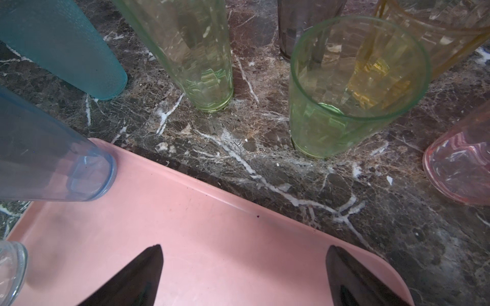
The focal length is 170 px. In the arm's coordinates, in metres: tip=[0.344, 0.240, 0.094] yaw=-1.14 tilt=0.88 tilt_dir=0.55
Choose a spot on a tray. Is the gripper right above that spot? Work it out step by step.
Tray: at (242, 256)
Spot straight below the gripper: (252, 247)
Error right in the image ≈ -0.010 m
Error up in the image ≈ -0.007 m
Image right, in the arm's axes = (cos(yaw), sin(yaw)) = (cos(-1.14), sin(-1.14)) = (0.418, -0.909)
Image up, in the arm's axes = (-sin(yaw), cos(yaw)) = (0.909, 0.418)
Move = error right × image right + error up × image up = -0.010 × (0.418, -0.909) + (-0.007) × (0.909, 0.418) = (-0.011, 0.006) m
Goal = tip + move = (0.344, 0.240) + (-0.011, 0.006) = (0.333, 0.246) m
Distance to move = √((-0.011)² + 0.006²) = 0.013 m
Lined up (within 0.02 m)? 0.013 < 0.02, so yes
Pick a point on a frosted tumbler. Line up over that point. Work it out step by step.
Frosted tumbler: at (53, 166)
Spot straight below the gripper: (252, 247)
Error right in the image ≈ -0.163 m
Error up in the image ≈ 0.062 m
Image right, in the arm's axes = (cos(yaw), sin(yaw)) = (cos(-1.14), sin(-1.14)) = (0.418, -0.909)
Image up, in the arm's axes = (-sin(yaw), cos(yaw)) = (0.909, 0.418)
Move = error right × image right + error up × image up = -0.163 × (0.418, -0.909) + 0.062 × (0.909, 0.418) = (-0.012, 0.174) m
Goal = tip + move = (0.344, 0.240) + (-0.012, 0.174) = (0.332, 0.414) m
Distance to move = √((-0.012)² + 0.174²) = 0.174 m
Lined up to begin with (within 0.02 m)? 0.174 ≥ 0.02, so no
